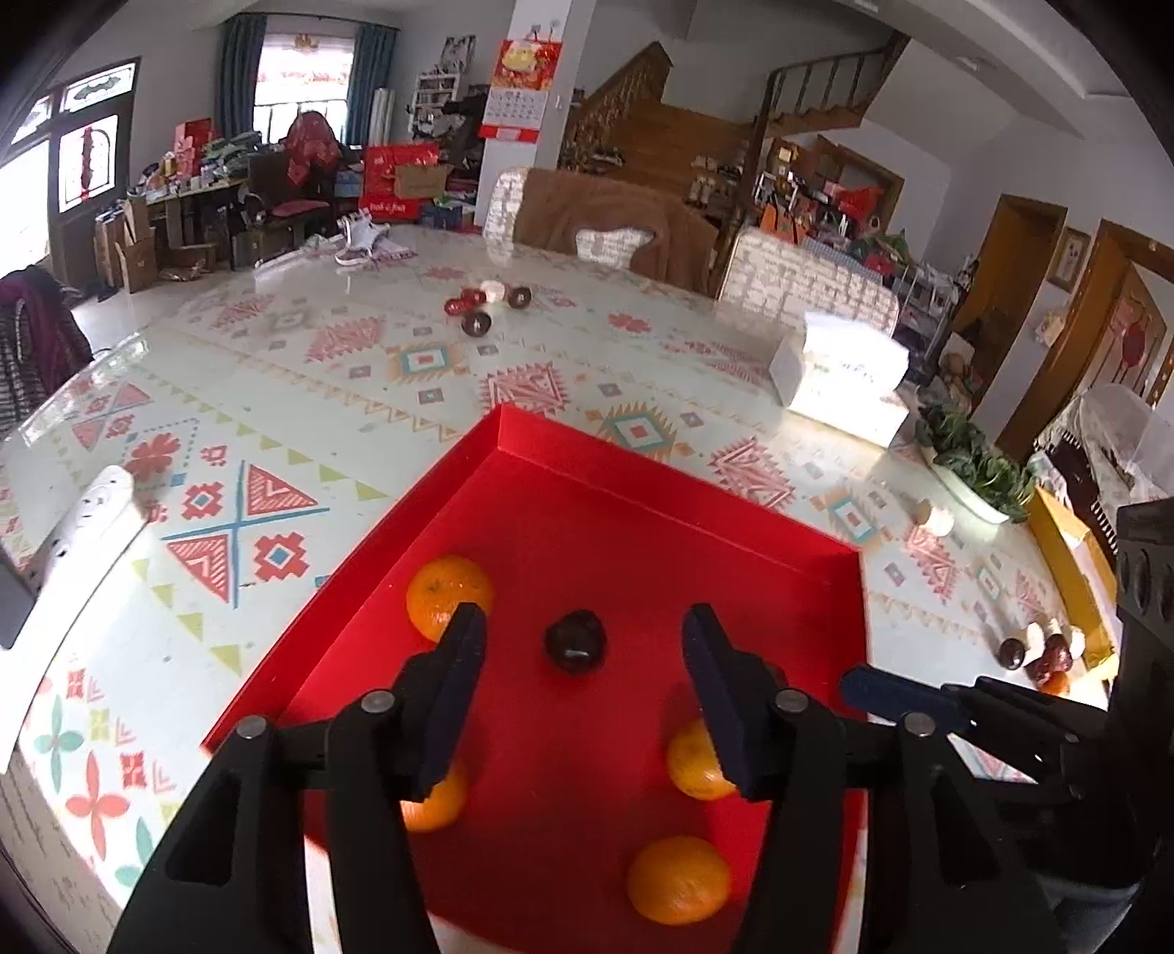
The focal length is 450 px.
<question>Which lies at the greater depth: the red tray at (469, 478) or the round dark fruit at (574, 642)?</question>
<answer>The red tray, by depth.</answer>
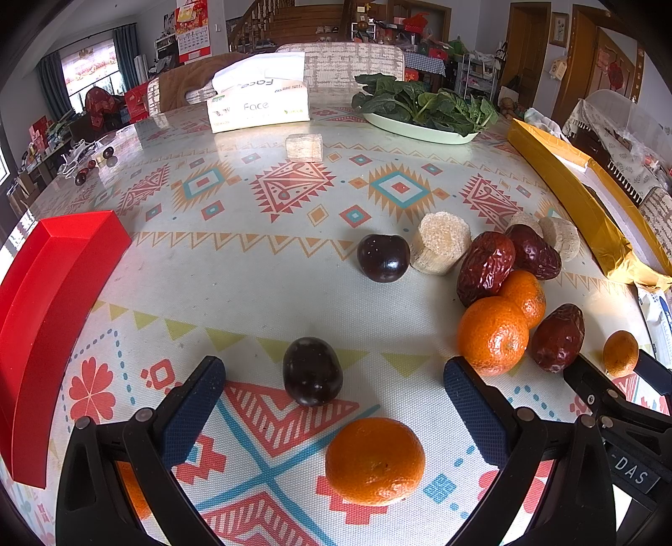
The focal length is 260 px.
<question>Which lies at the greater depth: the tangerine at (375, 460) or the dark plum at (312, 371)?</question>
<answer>The dark plum, by depth.</answer>
